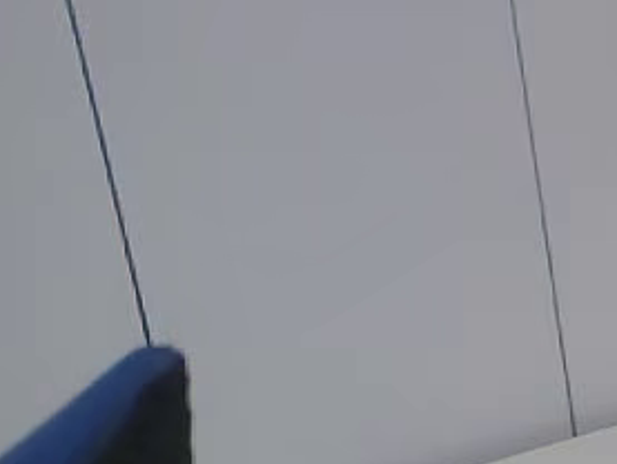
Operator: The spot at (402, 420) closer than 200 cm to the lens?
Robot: Yep
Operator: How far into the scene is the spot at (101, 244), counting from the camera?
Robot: 103.1 cm
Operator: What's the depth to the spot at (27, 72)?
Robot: 97.6 cm
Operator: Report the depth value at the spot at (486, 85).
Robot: 104.8 cm
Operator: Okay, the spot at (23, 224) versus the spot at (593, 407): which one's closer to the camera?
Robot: The spot at (23, 224)
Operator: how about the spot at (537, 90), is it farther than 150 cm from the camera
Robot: Nope
